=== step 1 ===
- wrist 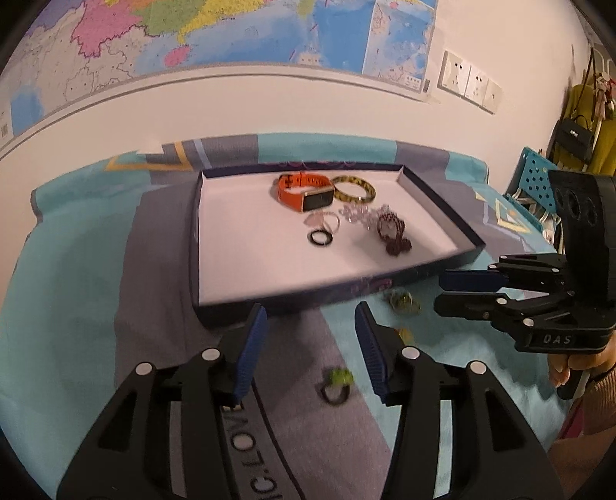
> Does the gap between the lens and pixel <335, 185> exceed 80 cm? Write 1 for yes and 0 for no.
0
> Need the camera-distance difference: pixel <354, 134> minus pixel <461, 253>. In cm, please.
17.0 cm
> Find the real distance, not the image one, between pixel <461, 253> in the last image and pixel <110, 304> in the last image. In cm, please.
33.2 cm
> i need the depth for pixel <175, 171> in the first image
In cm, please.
29.6 cm
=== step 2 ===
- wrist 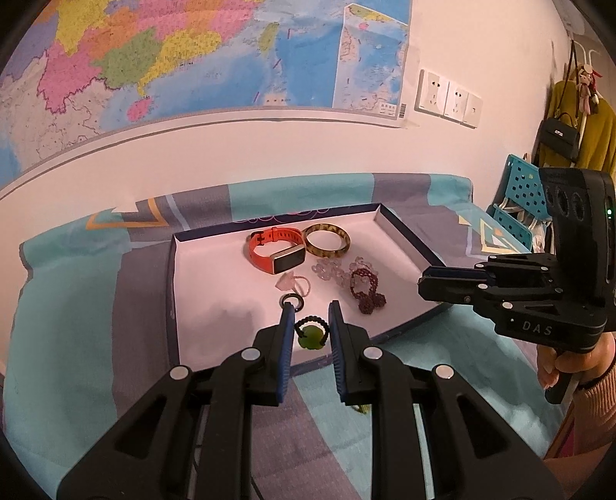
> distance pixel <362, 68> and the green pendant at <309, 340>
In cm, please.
37.9 cm
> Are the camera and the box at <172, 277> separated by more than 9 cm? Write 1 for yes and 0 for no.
1
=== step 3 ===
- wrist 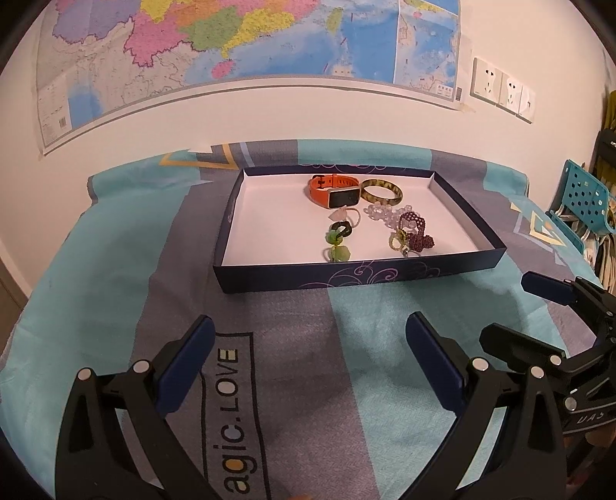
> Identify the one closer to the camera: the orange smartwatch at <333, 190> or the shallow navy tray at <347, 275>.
the shallow navy tray
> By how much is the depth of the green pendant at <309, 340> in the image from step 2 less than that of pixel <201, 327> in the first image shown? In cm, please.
2.8 cm
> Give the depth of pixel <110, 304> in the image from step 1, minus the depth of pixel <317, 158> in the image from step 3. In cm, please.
-22.7 cm
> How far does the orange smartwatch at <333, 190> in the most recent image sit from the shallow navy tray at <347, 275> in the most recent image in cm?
12.0 cm
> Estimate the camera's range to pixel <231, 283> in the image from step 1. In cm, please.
18.1 cm
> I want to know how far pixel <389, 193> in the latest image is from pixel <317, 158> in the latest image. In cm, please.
13.4 cm
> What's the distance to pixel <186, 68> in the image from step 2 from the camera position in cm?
20.1 cm
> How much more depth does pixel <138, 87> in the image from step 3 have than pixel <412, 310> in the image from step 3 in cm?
6.7 cm
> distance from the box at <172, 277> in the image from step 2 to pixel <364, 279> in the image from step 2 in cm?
20.5 cm
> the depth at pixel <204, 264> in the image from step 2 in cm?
25.7 cm
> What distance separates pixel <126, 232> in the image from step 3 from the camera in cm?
24.7 cm
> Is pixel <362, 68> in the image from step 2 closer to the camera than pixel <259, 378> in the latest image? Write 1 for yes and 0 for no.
0
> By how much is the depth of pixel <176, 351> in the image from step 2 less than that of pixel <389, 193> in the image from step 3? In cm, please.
16.8 cm
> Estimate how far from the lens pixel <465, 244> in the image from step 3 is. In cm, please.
24.7 cm
